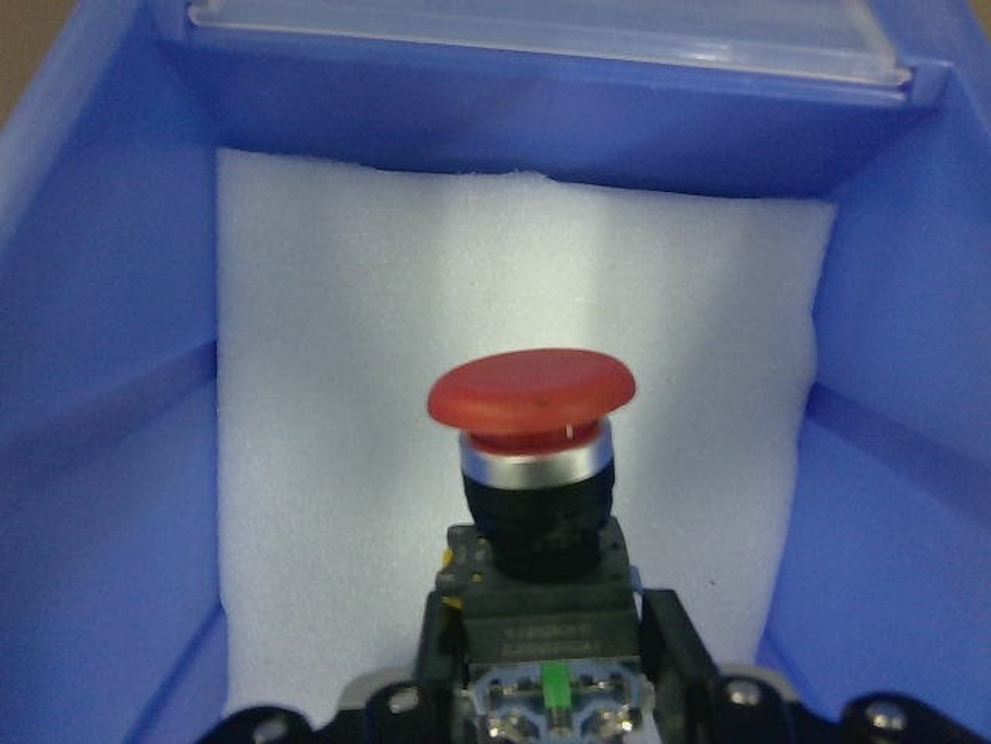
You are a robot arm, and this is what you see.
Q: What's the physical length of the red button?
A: 39 millimetres
